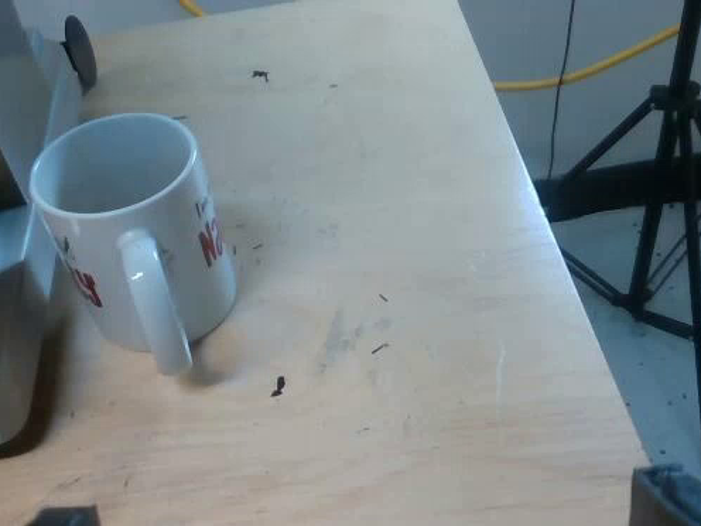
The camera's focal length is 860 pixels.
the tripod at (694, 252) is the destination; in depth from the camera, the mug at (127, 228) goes farther
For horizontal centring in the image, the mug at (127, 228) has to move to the right.
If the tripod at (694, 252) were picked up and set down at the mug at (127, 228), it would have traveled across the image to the left.
